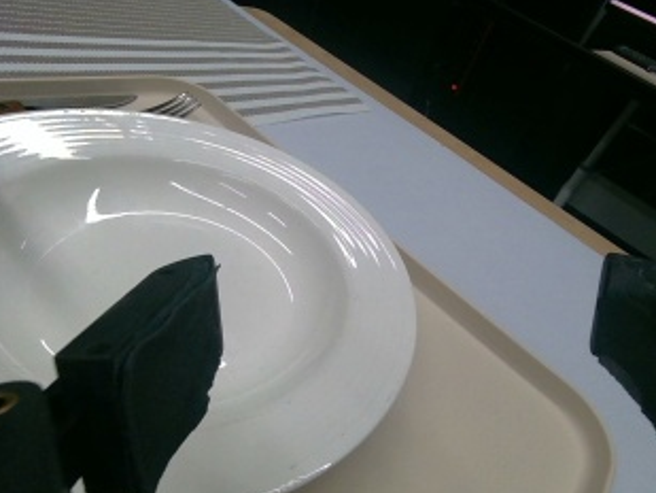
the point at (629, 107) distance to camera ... 140.8 centimetres
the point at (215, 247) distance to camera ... 25.0 centimetres
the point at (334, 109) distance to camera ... 45.1 centimetres
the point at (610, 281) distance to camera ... 8.4 centimetres
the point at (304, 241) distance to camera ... 24.6 centimetres
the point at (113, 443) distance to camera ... 6.5 centimetres
